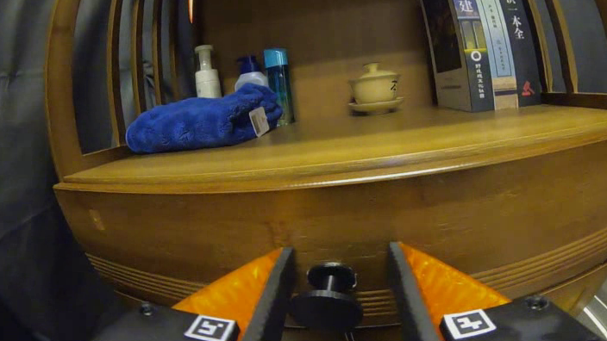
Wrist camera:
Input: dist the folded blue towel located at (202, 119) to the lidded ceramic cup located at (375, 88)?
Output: roughly 25.1 centimetres
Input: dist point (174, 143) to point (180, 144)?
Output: roughly 0.9 centimetres
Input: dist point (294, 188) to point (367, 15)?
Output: roughly 45.7 centimetres
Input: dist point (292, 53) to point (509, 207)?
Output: roughly 47.3 centimetres
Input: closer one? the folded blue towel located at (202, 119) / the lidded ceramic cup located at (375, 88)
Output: the folded blue towel
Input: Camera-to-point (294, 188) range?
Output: roughly 14.6 centimetres
